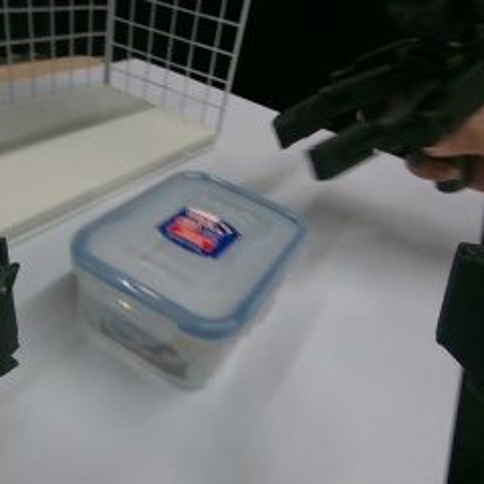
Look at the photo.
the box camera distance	21 centimetres
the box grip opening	9 centimetres
